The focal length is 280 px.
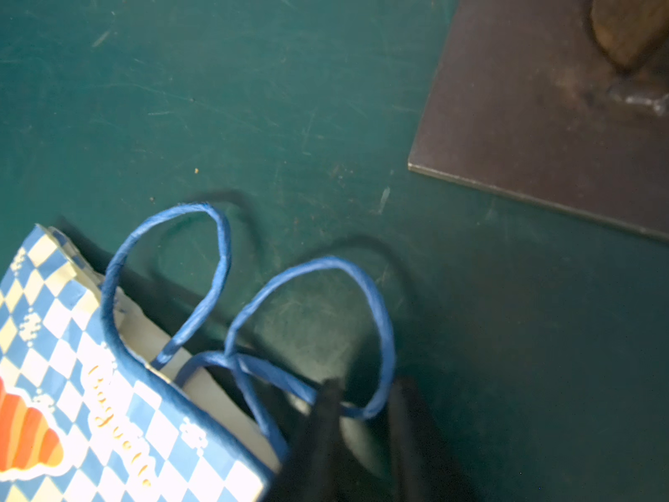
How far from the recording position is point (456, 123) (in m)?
0.100

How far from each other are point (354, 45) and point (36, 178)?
0.190 m

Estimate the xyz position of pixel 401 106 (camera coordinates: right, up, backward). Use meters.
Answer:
(0.027, 0.054, -0.108)

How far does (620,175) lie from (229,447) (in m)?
0.151

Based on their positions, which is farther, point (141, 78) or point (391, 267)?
point (141, 78)

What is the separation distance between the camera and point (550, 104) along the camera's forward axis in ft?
0.294

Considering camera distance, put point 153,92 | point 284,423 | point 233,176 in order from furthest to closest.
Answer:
1. point 153,92
2. point 233,176
3. point 284,423

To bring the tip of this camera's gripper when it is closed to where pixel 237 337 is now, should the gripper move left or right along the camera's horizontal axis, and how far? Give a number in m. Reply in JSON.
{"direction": "left", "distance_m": 0.048}

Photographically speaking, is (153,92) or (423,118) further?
(153,92)

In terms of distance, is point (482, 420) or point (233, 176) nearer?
point (482, 420)

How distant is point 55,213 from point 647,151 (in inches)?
10.27

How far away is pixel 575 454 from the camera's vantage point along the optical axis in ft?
0.264

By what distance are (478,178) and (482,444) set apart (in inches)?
3.21

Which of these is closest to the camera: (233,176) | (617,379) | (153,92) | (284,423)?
(617,379)

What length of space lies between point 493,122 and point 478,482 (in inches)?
4.40

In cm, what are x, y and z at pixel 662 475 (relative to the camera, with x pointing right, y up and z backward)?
(9.2, -5.9, -7.4)

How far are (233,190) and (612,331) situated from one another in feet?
0.481

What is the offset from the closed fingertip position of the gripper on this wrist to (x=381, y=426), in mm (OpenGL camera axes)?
(8, -10, -1)

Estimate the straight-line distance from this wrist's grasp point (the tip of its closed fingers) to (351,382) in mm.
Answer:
7

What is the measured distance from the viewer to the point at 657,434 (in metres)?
0.075

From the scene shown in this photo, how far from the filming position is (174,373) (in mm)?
117

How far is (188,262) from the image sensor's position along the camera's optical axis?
0.131m

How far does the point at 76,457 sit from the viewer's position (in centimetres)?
12.3

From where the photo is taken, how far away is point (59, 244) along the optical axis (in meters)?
0.141

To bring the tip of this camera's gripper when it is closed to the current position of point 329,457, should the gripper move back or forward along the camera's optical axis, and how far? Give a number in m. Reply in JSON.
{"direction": "back", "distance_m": 0.025}

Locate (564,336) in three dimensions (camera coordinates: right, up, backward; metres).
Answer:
(0.073, -0.025, -0.084)

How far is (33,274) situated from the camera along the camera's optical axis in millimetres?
140
